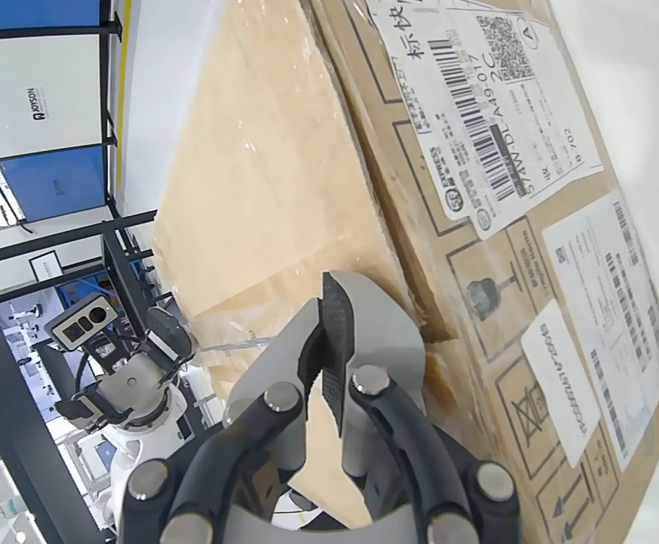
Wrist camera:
Input: At what distance from the camera does pixel (552,237) appear? Use a full sentence.
Output: The camera is separated from pixel (552,237) by 0.129 m.
Input: At what distance from the camera does pixel (394,447) appear? Use a full sentence.
Output: The camera is separated from pixel (394,447) by 0.069 m.
Input: At what distance from the camera does pixel (629,311) appear? Use a full sentence.
Output: The camera is separated from pixel (629,311) by 0.156 m.
Input: At what distance from the camera does pixel (418,195) appear? Use a full sentence.
Output: The camera is separated from pixel (418,195) by 0.097 m.
